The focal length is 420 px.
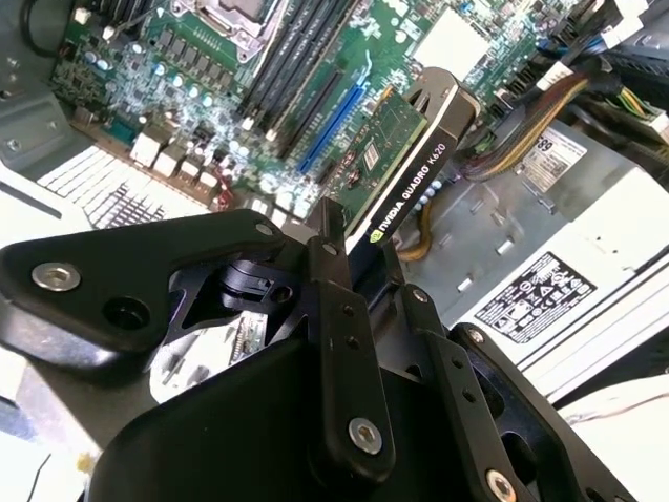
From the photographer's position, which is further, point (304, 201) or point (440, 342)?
point (304, 201)

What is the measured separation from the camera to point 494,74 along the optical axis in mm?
334

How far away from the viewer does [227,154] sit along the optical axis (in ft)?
1.202

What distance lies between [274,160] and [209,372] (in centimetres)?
30.9

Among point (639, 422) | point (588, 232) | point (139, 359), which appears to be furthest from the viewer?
point (639, 422)

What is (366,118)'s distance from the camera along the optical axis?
35.2 cm

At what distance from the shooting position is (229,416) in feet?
0.209

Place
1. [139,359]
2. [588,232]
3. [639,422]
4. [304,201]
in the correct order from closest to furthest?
1. [139,359]
2. [588,232]
3. [304,201]
4. [639,422]

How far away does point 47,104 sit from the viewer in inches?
11.27

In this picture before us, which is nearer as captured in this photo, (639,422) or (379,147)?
(379,147)

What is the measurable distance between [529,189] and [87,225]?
28.9cm

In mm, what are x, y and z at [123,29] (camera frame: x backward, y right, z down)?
(-312, -160, -168)

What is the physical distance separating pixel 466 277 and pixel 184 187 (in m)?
0.242

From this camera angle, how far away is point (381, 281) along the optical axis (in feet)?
0.438

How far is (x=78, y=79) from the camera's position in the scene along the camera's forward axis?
1.093 feet

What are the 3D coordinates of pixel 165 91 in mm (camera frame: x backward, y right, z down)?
(-338, -139, -131)

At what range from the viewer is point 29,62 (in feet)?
0.958

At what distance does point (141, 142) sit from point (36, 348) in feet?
1.016

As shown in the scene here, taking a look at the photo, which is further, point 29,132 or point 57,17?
point 57,17

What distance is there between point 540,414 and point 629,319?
539mm

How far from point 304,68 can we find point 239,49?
0.052 meters

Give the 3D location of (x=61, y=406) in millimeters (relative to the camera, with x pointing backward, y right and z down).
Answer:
(-60, -40, 23)

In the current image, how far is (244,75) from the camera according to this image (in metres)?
0.332
